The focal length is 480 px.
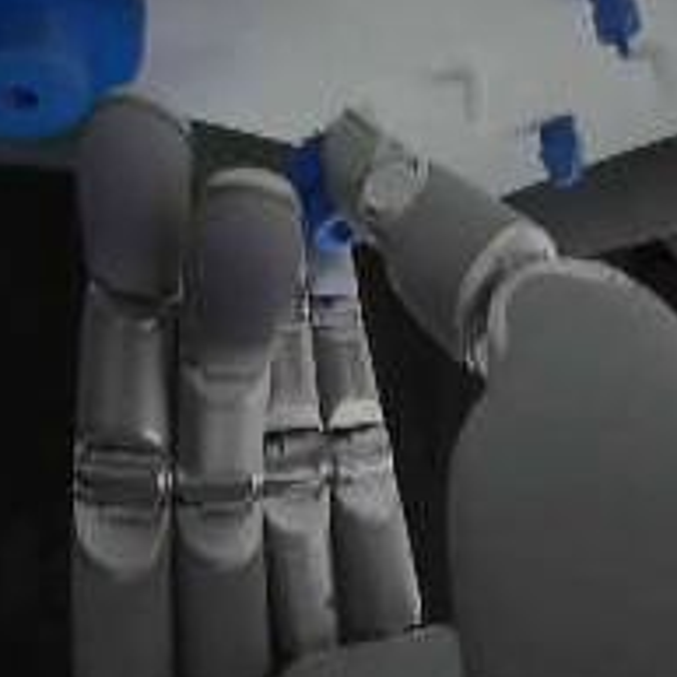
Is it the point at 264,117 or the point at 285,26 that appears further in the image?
the point at 264,117

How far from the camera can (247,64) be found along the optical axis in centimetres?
14.2

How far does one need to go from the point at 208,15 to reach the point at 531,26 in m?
0.100

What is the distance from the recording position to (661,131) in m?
0.209

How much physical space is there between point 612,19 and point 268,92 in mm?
113

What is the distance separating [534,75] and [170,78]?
131 mm

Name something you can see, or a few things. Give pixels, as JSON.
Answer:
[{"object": "blue gear", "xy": [22, 19]}]

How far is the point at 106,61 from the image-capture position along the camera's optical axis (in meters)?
0.101

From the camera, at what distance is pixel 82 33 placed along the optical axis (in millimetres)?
91

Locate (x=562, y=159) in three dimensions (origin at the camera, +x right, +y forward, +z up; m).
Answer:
(0.100, 0.192, 0.066)

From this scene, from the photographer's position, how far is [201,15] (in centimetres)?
11.8

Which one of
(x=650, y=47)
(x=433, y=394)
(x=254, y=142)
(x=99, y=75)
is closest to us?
(x=99, y=75)

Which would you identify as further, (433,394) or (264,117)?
(433,394)

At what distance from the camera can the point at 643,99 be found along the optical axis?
17.8cm

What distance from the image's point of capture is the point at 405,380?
89.2 cm

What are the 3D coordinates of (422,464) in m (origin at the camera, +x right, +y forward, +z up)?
(0.160, 0.890, -0.195)

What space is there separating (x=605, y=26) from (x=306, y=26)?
0.086 metres

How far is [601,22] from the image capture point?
11.0cm
